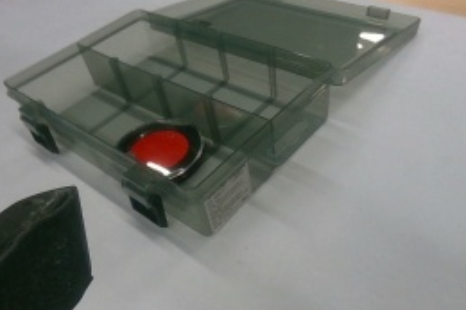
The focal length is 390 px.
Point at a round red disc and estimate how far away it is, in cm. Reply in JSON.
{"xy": [162, 147], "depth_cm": 25.8}
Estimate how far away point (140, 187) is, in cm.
20.5
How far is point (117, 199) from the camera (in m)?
0.245
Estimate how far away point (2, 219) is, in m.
0.070
